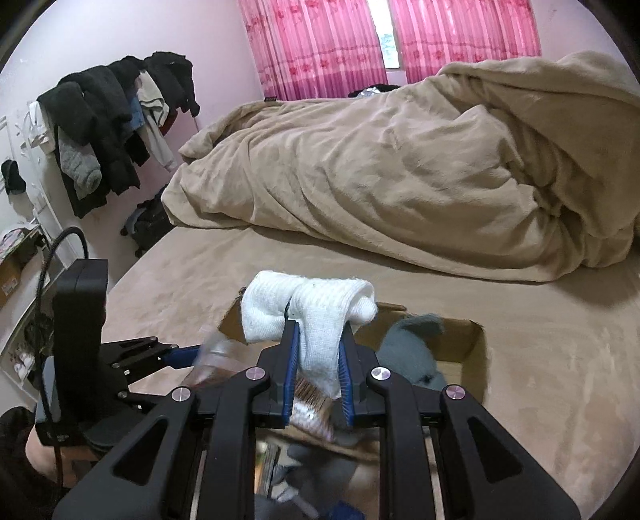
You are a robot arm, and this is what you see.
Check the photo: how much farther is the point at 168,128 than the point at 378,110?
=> 0.736 meters
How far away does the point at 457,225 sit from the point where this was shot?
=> 0.273 meters
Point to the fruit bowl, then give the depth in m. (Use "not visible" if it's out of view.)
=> not visible
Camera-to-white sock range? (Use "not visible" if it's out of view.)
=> 0.118 meters
